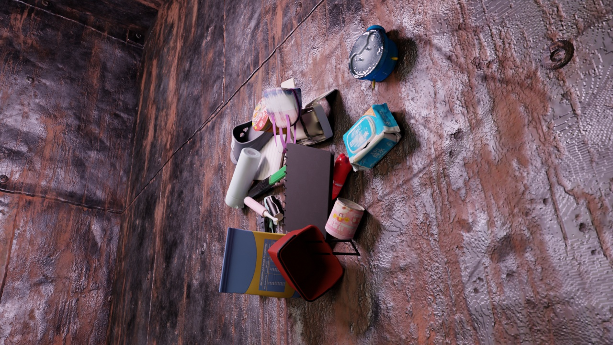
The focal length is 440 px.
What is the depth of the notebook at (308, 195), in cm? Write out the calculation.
Opposite edges: (306, 146), (302, 228)
Real size across the view ~ 20.3 cm
Size in pixels = sqrt((306 - 302)**2 + (228 - 146)**2) = 82 px
Depth = focal length * real size / size in pixels = 440 * 20.3 / 82 = 108.9 cm
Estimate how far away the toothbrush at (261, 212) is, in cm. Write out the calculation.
Opposite edges: (244, 198), (277, 222)
Real size across the view ~ 11.9 cm
Size in pixels = sqrt((277 - 244)**2 + (222 - 198)**2) = 41 px
Depth = focal length * real size / size in pixels = 440 * 11.9 / 41 = 127.7 cm
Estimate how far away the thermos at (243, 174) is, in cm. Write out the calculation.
Opposite edges: (253, 148), (232, 207)
Real size across the view ~ 20.1 cm
Size in pixels = sqrt((253 - 232)**2 + (207 - 148)**2) = 63 px
Depth = focal length * real size / size in pixels = 440 * 20.1 / 63 = 140.4 cm
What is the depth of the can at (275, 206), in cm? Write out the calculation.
Opposite edges: (268, 195), (280, 220)
Real size across the view ~ 8.0 cm
Size in pixels = sqrt((280 - 268)**2 + (220 - 195)**2) = 28 px
Depth = focal length * real size / size in pixels = 440 * 8.0 / 28 = 125.7 cm
